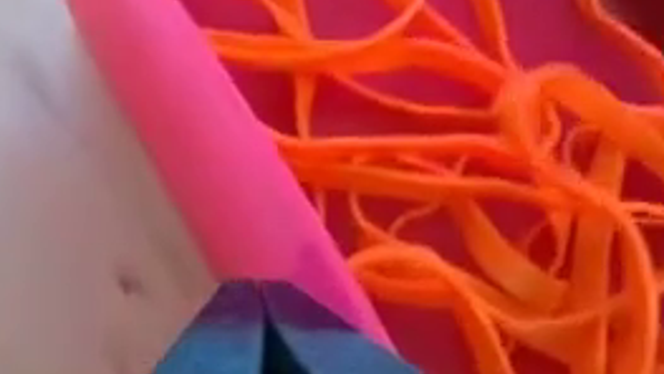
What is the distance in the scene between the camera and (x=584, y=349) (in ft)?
0.542

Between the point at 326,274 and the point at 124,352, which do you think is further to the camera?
the point at 124,352

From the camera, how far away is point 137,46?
5.01 inches

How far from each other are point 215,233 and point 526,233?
0.066 metres

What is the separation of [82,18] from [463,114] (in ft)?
0.264

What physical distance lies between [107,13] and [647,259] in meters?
0.110

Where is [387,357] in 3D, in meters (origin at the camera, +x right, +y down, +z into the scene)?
(0.005, 0.016, 0.082)

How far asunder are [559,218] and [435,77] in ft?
0.126

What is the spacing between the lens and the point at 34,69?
0.531ft

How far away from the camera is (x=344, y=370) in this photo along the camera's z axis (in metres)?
0.078

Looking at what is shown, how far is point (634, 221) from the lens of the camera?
6.91 inches

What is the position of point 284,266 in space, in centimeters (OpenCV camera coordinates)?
(-0.7, 1.1, 11.8)

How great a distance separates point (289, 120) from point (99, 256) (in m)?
0.049

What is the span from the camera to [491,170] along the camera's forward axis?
174mm

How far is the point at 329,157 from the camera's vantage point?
16.5cm

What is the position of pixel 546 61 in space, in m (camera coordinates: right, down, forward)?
(0.047, -0.028, 0.195)

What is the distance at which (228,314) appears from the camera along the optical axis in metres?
0.090

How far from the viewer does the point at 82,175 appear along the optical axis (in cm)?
15.9

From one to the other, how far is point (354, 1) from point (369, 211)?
4.8 cm
